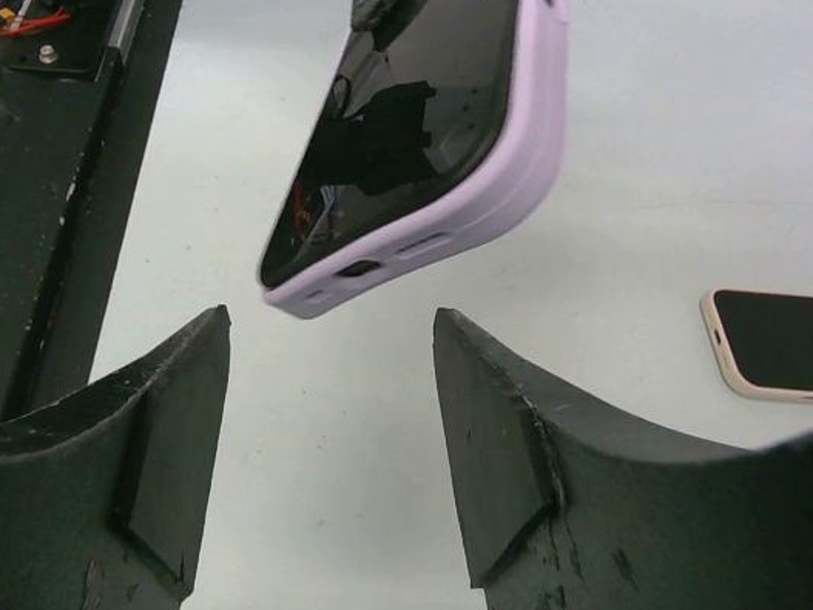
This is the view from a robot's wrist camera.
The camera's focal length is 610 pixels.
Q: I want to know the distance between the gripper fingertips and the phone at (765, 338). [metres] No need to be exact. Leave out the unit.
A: 0.36
